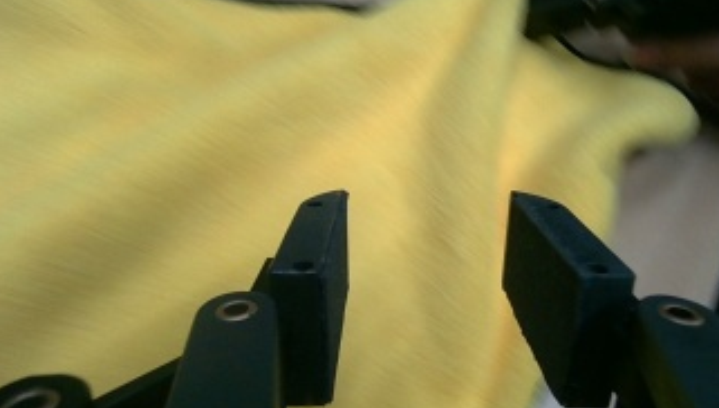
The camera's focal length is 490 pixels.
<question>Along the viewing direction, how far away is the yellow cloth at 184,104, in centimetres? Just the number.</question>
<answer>19.8</answer>
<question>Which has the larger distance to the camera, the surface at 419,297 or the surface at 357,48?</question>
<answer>surface at 357,48</answer>
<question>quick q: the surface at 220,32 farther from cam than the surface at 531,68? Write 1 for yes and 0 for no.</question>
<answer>0</answer>
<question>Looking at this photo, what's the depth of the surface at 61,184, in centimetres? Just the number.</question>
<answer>16.4</answer>
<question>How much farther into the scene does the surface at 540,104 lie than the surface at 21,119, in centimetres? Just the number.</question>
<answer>9.5</answer>
